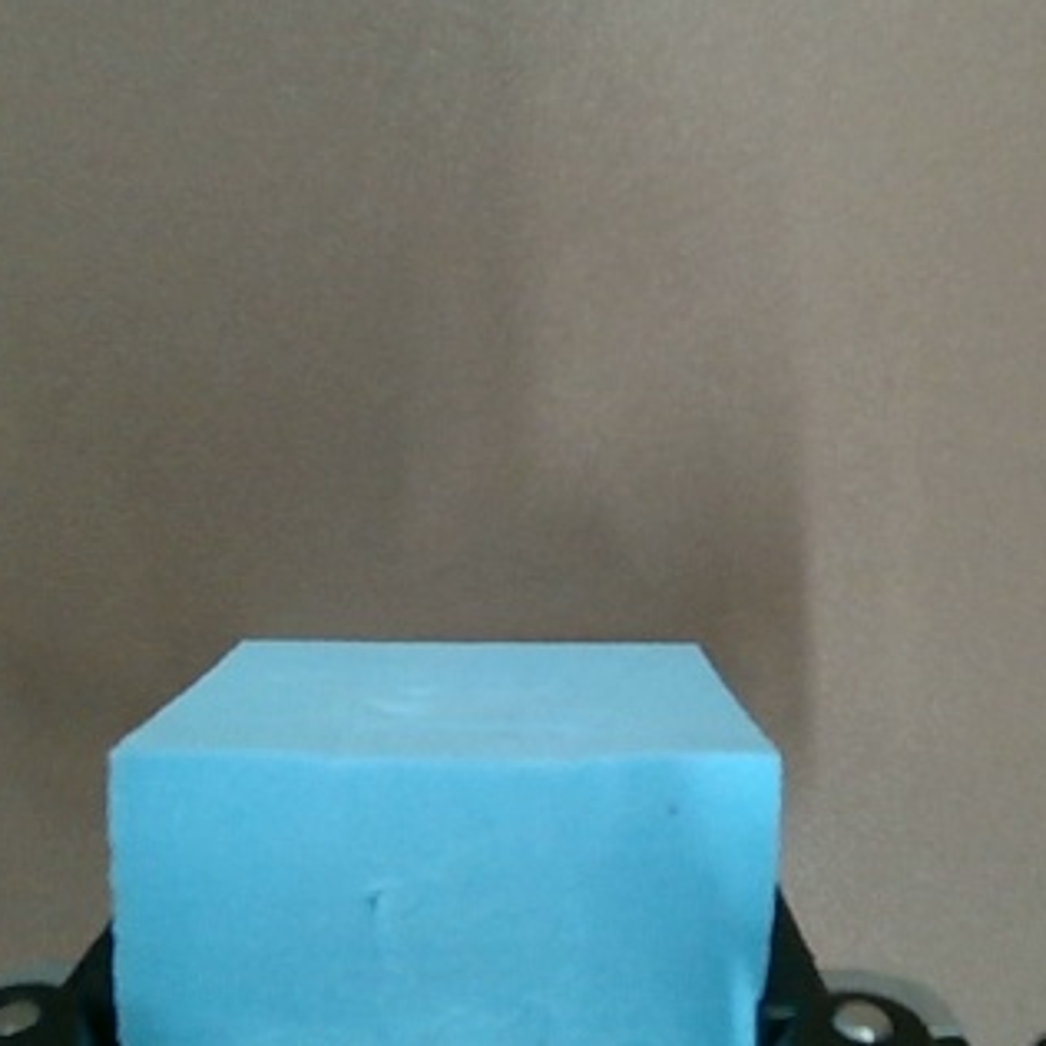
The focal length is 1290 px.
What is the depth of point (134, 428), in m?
0.168
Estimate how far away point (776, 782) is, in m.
0.110
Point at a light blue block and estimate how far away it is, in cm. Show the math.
Position in the image: (445, 888)
Edge pixels: (117, 940), (766, 940)
Apparent size = 766 - 117 = 649 px
Real size ≈ 5.5 cm
Distance from the camera = focal length × real size / apparent size = 1290 × 5.5 / 649 = 10.9 cm
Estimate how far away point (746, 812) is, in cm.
10.9
